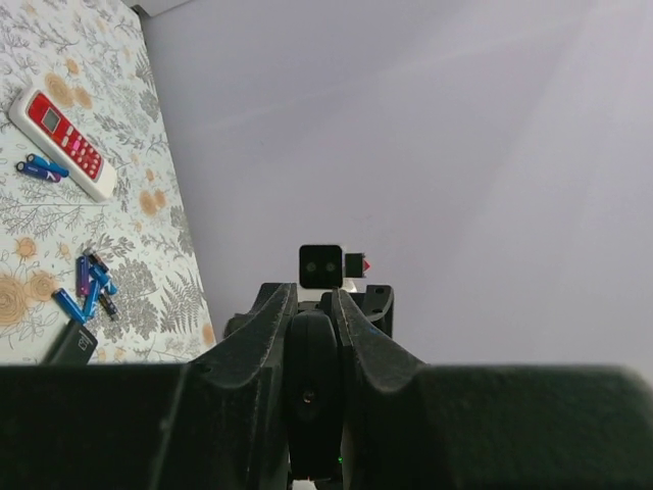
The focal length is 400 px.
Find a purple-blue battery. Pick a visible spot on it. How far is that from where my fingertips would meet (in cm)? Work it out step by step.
Where the fingertips would meet: at (314, 297), depth ≈ 14.9 cm
Purple-blue battery: at (83, 262), depth ≈ 42.4 cm
Ahead = object depth − fingertip depth = 42.4 − 14.9 = 27.5 cm
Right of the fingertips ≈ -25.0 cm
Down from the fingertips ≈ -0.3 cm
Distance = √(ahead² + right² + down²) = √(27.5² + (-25.0)² + (-0.3)²) = 37.2 cm
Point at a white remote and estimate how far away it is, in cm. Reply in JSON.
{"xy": [35, 114], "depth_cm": 39.5}
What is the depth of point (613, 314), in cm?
64.5
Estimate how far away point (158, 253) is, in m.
0.59
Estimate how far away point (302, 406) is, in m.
0.09
